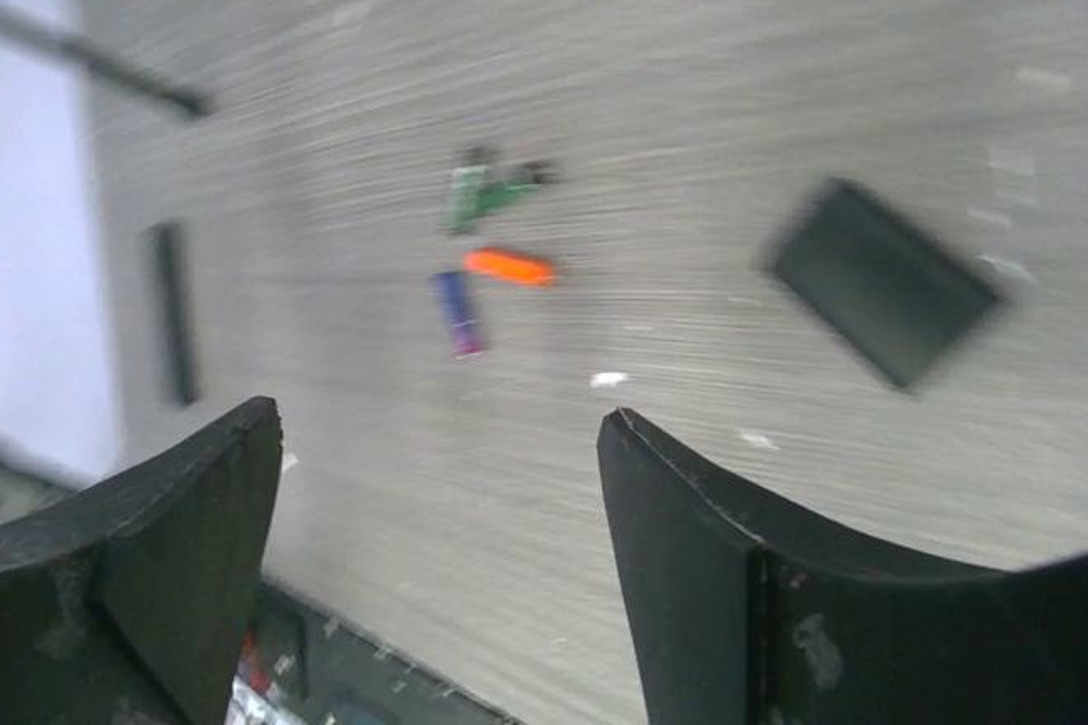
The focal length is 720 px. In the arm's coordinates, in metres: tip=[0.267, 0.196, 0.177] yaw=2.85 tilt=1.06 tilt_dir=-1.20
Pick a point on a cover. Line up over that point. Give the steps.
Cover: at (883, 279)
Going straight down, the gripper lands at: (775, 340)
Offset right in the picture: about 0.035 m
Offset up in the picture: about 0.024 m
Picture right, in the arm's axes = (cos(yaw), sin(yaw)) = (cos(2.85), sin(2.85)) = (-0.958, 0.287)
Picture up, in the arm's axes = (-sin(yaw), cos(yaw)) = (-0.287, -0.958)
Move = offset right * picture right + offset up * picture up = 0.035 * (-0.958, 0.287) + 0.024 * (-0.287, -0.958) = (-0.040, -0.013) m
Target = tip + move = (0.267, 0.196) + (-0.040, -0.013) = (0.227, 0.183) m
Length of the move = sqrt((-0.040)^2 + (-0.013)^2) = 0.042 m
Lined up to begin with (within 0.02 m)? 0.042 >= 0.02, so no
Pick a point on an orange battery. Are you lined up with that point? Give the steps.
Orange battery: at (508, 267)
Going straight down, the gripper lands at: (775, 340)
Offset right in the picture: about -0.122 m
Offset up in the picture: about 0.022 m
Picture right, in the arm's axes = (cos(yaw), sin(yaw)) = (cos(2.85), sin(2.85)) = (-0.958, 0.287)
Picture up, in the arm's axes = (-sin(yaw), cos(yaw)) = (-0.287, -0.958)
Move = offset right * picture right + offset up * picture up = -0.122 * (-0.958, 0.287) + 0.022 * (-0.287, -0.958) = (0.111, -0.056) m
Target = tip + move = (0.267, 0.196) + (0.111, -0.056) = (0.378, 0.140) m
Length of the move = sqrt(0.111^2 + (-0.056)^2) = 0.124 m
Lined up (within 0.02 m)? 0.124 >= 0.02, so no
